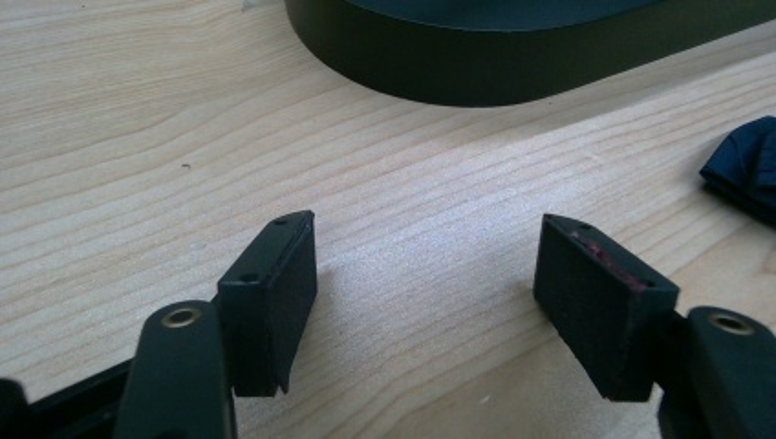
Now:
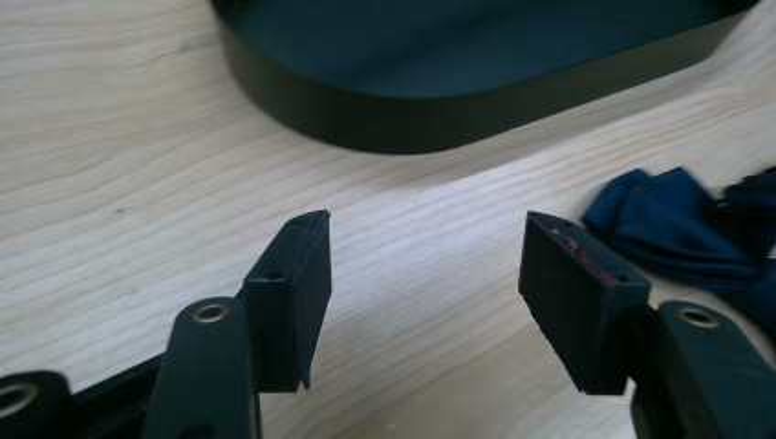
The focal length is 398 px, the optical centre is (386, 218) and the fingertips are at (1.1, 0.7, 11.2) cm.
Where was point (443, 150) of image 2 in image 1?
[527, 102]
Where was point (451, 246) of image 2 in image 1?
[543, 202]
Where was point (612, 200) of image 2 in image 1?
[742, 148]
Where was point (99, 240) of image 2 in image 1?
[167, 194]
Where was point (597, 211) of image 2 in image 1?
[721, 162]
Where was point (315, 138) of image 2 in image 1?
[383, 91]
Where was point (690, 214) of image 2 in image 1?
out of view
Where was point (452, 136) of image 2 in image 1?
[535, 86]
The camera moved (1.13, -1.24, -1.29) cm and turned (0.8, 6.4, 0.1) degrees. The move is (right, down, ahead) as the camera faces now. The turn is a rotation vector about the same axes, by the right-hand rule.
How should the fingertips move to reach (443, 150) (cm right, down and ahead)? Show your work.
Match in image 1: (527, 102)
Lens distortion: small
With the camera's turn undone = (527, 102) rotated by (-0.8, -6.4, -0.1) degrees = (478, 111)
Parallax in y = 111 - 150 = -39 px
Pixels from centre = 111 - 218 = -107 px
Depth = (focal length × move down - pixels from centre × move ahead) / parallax = (398 × (-1.24) - (-107) × (-1.29)) / (-39) = (-493.52 - 138.03) / (-39) = -631.55 / (-39) = 16.2 cm
Right of the camera = (x - centre x) × depth / focal length = (443 - 386) × 16.2 / 398 = 2.3 cm
Down from the camera = (y - centre y) × depth / focal length = (150 - 218) × 16.2 / 398 = -2.8 cm
Offset = (right, down, depth) - fingertips = (2.3, -2.8, 16.2) - (1.1, 0.7, 11.2) = (1.2, -3.5, 5.0) cm
Would closing now pinch that exact spot? no
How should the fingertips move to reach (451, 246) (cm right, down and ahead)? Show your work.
Match in image 1: (543, 202)
Lens distortion: small
With the camera's turn undone = (543, 202) rotated by (-0.8, -6.4, -0.1) degrees = (494, 208)
Parallax in x = 494 - 451 = 43 px
Pixels from centre = 494 - 386 = 108 px
Depth = (focal length × move right - pixels from centre × move ahead) / parallax = (398 × 1.13 - 108 × (-1.29)) / 43 = (449.74 - (-139.32)) / 43 = 589.06 / 43 = 13.7 cm
Right of the camera = (x - centre x) × depth / focal length = (451 - 386) × 13.7 / 398 = 2.2 cm
Down from the camera = (y - centre y) × depth / focal length = (246 - 218) × 13.7 / 398 = 1.0 cm
Offset = (right, down, depth) - fingertips = (2.2, 1.0, 13.7) - (1.1, 0.7, 11.2) = (1.1, 0.3, 2.5) cm
Would closing now pinch that exact spot? no
